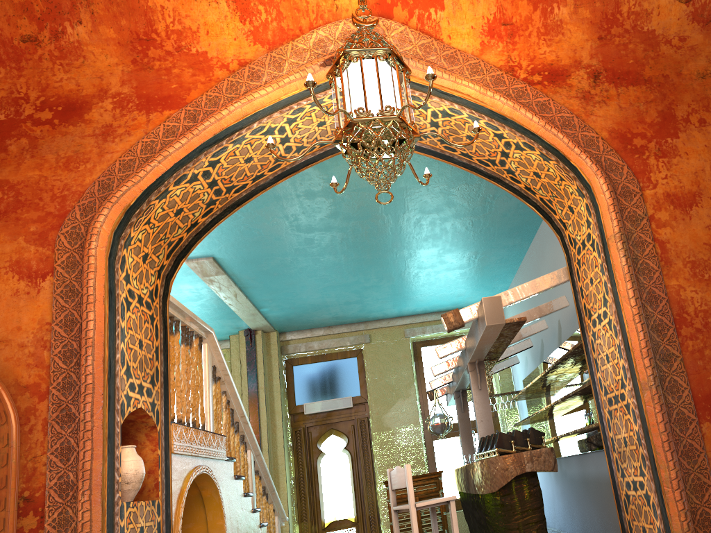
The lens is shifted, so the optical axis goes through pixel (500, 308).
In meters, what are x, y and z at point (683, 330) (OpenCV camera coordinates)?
(1.40, 0.16, 4.45)

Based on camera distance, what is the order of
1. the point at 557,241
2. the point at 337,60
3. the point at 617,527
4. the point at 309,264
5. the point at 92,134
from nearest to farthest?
the point at 337,60, the point at 92,134, the point at 617,527, the point at 557,241, the point at 309,264

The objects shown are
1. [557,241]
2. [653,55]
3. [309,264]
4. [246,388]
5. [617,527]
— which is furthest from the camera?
[246,388]

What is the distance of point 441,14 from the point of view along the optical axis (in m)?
4.74

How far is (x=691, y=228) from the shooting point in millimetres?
4716

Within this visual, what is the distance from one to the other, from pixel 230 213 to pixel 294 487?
7271mm

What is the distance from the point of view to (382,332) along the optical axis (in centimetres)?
1202

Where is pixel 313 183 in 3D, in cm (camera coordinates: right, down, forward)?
(-203, -136, 643)

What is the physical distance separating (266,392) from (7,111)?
7.47 metres

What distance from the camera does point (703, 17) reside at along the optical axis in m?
5.20

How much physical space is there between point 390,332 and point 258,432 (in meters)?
3.06

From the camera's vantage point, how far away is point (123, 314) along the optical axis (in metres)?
4.20

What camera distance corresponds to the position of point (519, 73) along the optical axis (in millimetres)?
4907

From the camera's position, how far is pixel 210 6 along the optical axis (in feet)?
14.4

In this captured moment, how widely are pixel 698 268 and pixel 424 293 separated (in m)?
6.88

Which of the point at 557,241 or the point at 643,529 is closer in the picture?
the point at 643,529

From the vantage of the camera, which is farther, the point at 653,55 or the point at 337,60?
the point at 653,55

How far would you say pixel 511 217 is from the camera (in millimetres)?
8253

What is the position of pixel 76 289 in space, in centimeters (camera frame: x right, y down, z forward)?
(-280, -13, 392)

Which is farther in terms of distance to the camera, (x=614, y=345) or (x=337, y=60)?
(x=614, y=345)

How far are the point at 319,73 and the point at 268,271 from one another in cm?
462

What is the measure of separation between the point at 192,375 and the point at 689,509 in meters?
4.74

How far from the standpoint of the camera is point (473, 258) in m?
9.56
